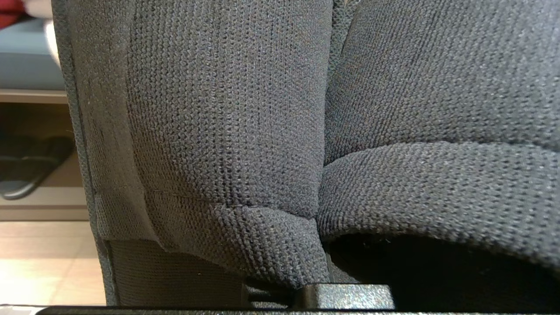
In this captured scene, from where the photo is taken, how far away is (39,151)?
89.8 centimetres

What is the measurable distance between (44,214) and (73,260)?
213mm

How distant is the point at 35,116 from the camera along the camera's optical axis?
1020 mm

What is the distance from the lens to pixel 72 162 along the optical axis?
90.9 centimetres

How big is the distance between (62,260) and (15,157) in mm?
385

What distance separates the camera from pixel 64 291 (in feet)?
2.272

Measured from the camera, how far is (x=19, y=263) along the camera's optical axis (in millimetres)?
738

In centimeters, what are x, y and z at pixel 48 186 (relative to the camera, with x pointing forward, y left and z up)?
(84.0, 70.0, -8.9)

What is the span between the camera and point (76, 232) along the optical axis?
0.812 m

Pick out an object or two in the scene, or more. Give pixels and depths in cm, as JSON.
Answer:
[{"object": "slippers", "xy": [28, 166], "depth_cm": 85.1}]

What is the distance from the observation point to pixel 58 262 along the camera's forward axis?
2.448 ft

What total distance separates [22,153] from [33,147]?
0.035 metres

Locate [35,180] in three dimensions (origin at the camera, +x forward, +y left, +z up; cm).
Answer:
(83.3, 73.4, -7.2)

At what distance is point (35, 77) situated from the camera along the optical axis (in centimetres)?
60.2
